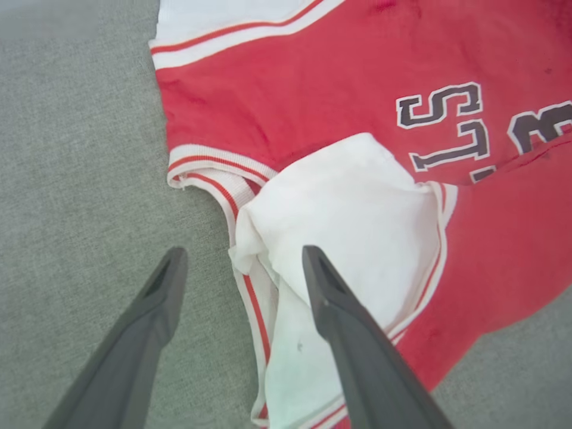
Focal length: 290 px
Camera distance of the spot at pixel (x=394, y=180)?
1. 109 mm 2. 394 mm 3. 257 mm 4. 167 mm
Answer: 4
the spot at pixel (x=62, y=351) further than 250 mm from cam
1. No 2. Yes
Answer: 1
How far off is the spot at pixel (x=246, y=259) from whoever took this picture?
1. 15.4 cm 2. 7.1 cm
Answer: 1
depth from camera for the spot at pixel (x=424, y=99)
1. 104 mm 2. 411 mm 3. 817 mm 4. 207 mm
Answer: 4
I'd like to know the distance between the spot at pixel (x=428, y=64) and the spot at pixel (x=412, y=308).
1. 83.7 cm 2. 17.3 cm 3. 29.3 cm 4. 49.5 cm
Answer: 2
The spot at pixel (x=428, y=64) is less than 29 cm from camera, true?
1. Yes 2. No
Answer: 1
